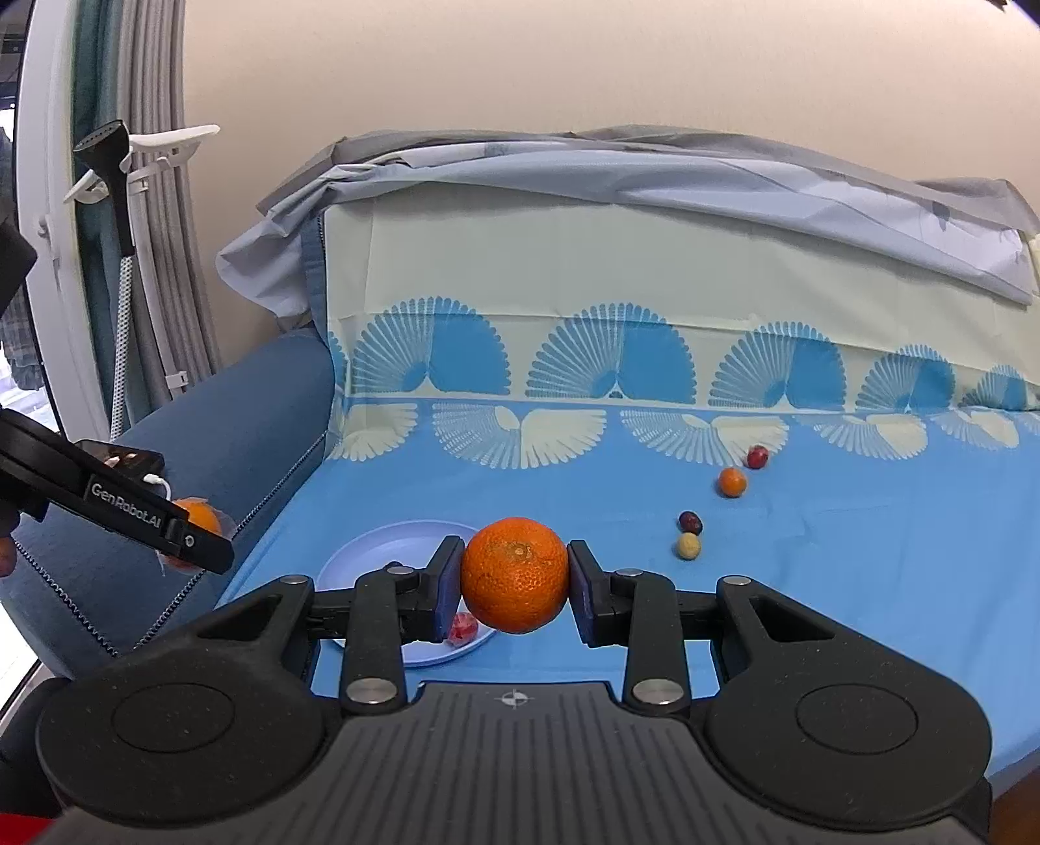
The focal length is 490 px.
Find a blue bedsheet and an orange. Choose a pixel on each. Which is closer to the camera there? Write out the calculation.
Blue bedsheet: at (922, 552), depth ≈ 41.0 cm
Orange: at (514, 564), depth ≈ 12.4 cm
Comparison: 12.4 < 41.0
Closer to the camera: orange
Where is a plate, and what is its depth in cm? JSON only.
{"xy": [409, 544], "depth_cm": 51.3}
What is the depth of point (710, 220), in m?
0.682
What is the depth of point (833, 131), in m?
0.683
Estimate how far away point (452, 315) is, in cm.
75.6
